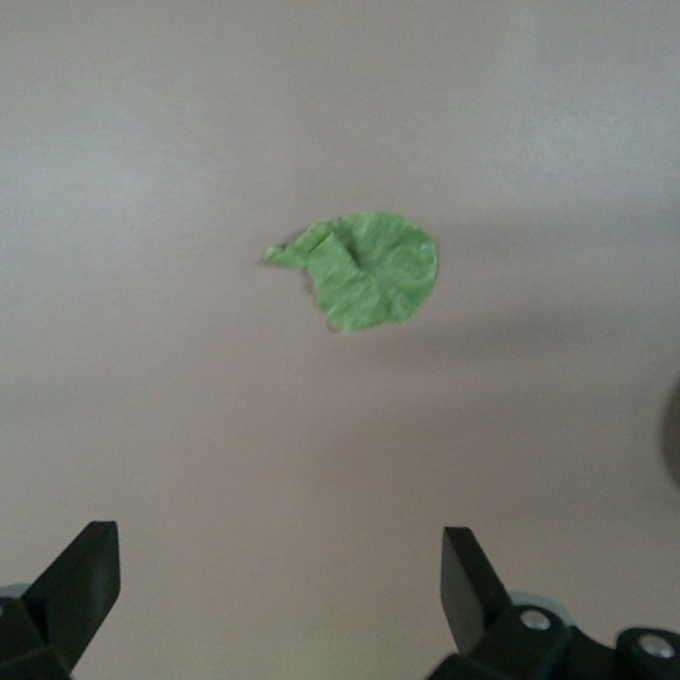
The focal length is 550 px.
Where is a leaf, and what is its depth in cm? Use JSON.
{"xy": [370, 262], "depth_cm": 49.0}
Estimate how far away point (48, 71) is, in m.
0.448
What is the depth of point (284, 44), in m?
0.450
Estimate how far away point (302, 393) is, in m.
0.524
